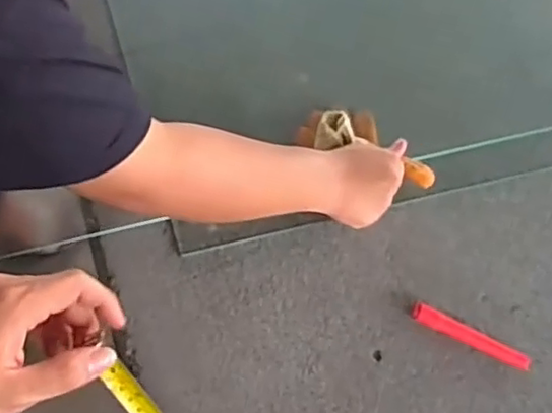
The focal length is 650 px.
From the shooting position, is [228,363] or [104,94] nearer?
[104,94]

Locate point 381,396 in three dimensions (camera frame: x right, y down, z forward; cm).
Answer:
(11.4, 20.7, 71.7)

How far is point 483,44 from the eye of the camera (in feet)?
3.225

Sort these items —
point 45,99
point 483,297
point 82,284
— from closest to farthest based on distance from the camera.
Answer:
point 82,284 < point 45,99 < point 483,297

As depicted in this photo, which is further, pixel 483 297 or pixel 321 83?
pixel 321 83

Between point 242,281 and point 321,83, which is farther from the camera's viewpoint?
point 321,83

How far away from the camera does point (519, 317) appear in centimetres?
78.0

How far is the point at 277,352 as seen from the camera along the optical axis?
72.1cm

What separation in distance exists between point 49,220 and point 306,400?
3.639 feet

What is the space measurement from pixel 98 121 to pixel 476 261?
1.627 feet

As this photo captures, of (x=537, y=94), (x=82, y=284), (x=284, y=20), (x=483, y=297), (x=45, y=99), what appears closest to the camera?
(x=82, y=284)

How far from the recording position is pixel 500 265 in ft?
2.624

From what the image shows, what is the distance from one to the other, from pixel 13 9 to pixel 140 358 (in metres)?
0.410

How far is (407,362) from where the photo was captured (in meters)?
0.736

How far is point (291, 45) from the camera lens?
106.0cm

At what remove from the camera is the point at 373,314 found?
75.7cm

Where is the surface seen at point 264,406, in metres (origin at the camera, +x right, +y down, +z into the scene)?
(-0.012, 0.214, 0.692)

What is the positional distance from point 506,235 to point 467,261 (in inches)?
2.47

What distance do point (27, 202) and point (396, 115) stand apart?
3.189 feet

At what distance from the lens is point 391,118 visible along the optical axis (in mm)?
1043

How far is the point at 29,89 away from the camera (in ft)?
1.467

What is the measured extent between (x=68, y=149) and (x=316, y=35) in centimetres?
64.9

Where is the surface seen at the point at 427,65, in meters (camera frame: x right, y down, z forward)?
(0.229, -0.215, 1.018)
